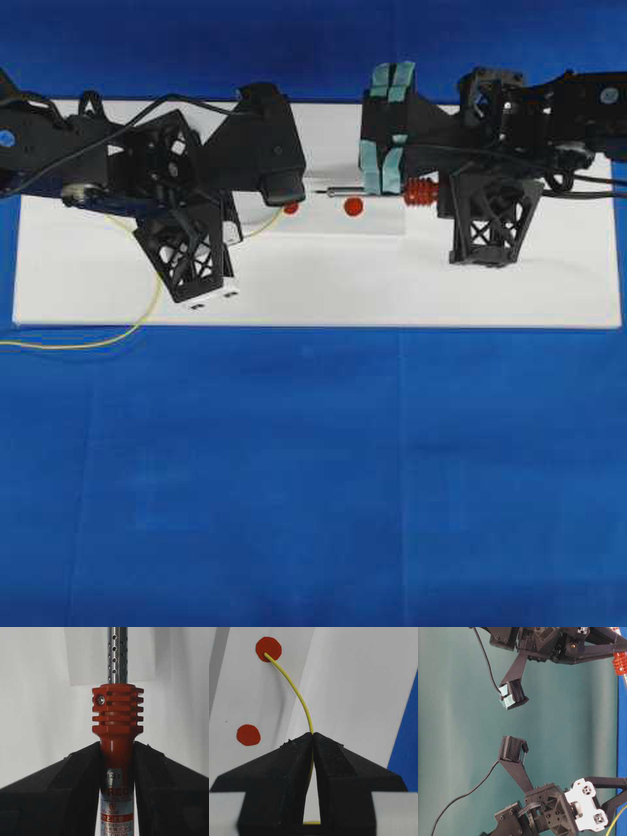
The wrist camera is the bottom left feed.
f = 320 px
What's the range from the camera to the point at (49, 633)? Give it in centimeters. Format: JSON
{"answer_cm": 21.5}
At what distance from the camera does the point at (138, 669) appear? Give it in centimeters. Format: JSON
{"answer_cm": 20.6}
Range to the soldering iron at pixel (116, 764)? Give it in centimeters. Format: JSON
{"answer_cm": 14.7}
distance camera the point at (148, 653)
Give it in centimeters. Format: JSON
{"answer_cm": 20.4}
Can you tell how far the point at (39, 826) is from the camera? Give it in centimeters. Format: JSON
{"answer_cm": 6.8}
Depth estimate for the point at (28, 666), please. Give it in centimeters. Format: JSON
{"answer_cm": 22.1}
